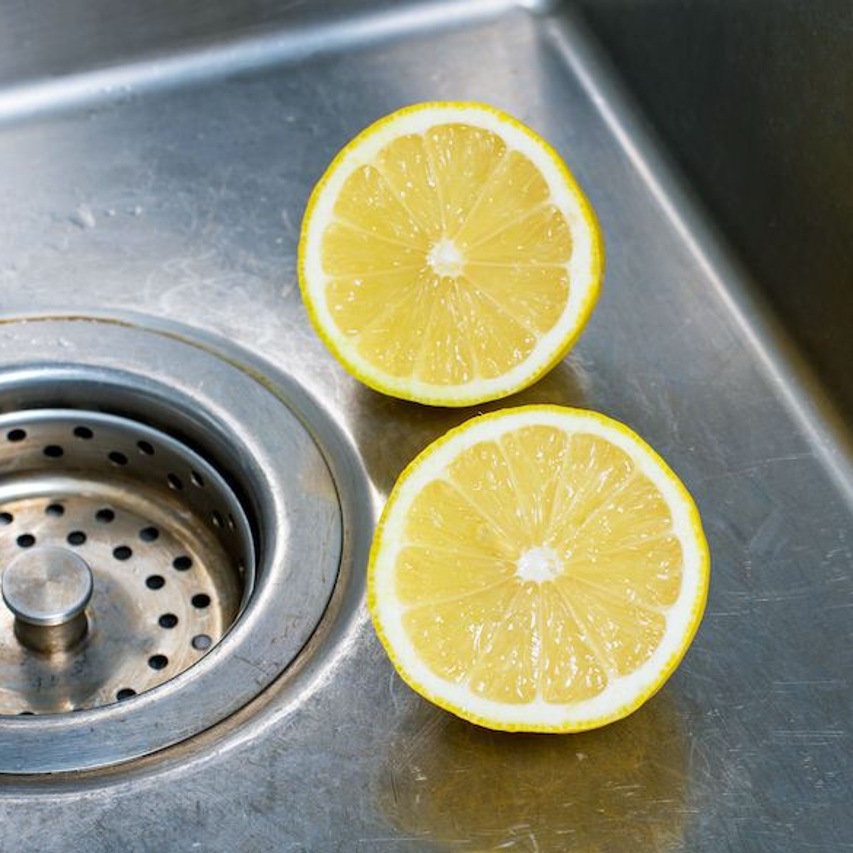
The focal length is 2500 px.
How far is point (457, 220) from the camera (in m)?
0.467
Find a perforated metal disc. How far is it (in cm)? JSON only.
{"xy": [32, 508], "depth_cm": 49.7}
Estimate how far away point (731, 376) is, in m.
0.483
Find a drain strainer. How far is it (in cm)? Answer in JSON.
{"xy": [41, 547], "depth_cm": 47.9}
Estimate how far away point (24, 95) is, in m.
0.527
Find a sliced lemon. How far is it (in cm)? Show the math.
Position in the image: (540, 570)
Opposite edges: (369, 601), (703, 541)
Span in pixels = √((703 − 369)² + (601 − 541)²) = 339 px
Real span ≈ 5.7 cm
Depth = focal length × real span / span in pixels = 2500 × 5.7 / 339 = 42.0 cm
